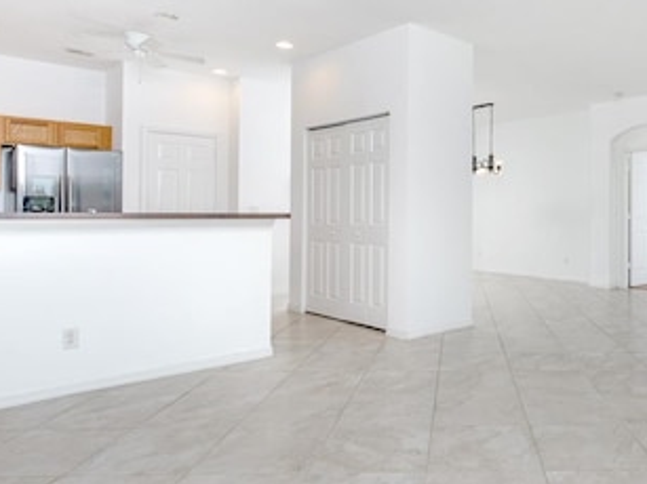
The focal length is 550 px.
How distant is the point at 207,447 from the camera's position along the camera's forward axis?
284 centimetres

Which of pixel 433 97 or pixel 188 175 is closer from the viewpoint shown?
pixel 433 97

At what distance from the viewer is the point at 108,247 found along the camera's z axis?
3998 millimetres

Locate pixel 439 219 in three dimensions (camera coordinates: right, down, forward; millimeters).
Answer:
(1093, -206, 4988)

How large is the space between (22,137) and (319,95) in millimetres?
3100

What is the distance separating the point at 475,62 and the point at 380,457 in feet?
15.0

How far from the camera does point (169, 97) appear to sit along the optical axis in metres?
7.14

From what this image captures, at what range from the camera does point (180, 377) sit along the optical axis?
162 inches

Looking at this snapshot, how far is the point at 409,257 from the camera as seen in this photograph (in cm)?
483

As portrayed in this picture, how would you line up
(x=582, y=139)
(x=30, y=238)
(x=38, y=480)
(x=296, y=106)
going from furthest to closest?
(x=582, y=139) → (x=296, y=106) → (x=30, y=238) → (x=38, y=480)

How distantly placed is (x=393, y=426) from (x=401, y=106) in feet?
9.63

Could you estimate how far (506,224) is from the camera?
939 cm

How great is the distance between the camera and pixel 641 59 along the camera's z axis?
17.2 ft

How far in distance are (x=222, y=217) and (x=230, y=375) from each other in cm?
110

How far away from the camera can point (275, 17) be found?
494 cm

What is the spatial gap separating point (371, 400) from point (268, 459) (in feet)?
2.86

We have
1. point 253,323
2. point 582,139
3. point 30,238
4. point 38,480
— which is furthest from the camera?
point 582,139

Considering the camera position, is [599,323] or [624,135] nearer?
[599,323]

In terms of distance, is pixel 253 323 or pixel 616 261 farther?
pixel 616 261

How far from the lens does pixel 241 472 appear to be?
99.4 inches

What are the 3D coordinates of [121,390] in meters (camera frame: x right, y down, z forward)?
(-1.19, 0.93, 3.91)

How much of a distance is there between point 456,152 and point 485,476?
11.2 ft

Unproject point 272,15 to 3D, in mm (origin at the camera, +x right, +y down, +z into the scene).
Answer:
(-373, -1933, 4894)
